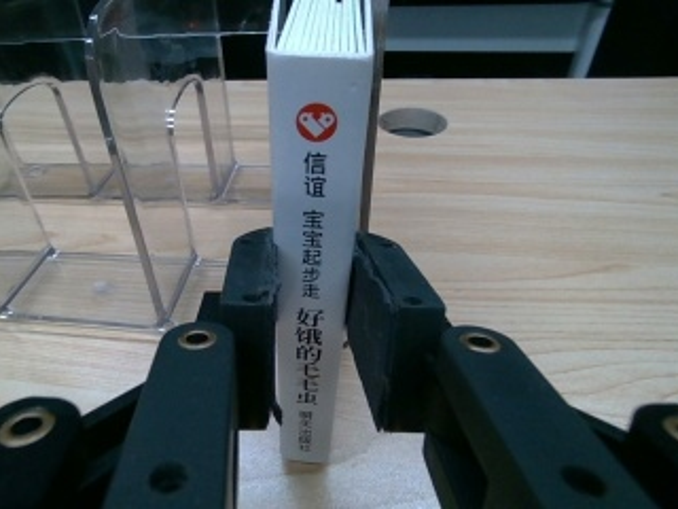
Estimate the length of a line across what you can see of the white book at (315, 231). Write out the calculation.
Real span ≈ 1.6 cm
Endpoints: (274, 231), (357, 231)
Span in pixels = 357 - 274 = 83 px
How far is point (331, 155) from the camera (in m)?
0.08
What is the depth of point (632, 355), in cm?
17.8
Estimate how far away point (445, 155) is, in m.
0.30
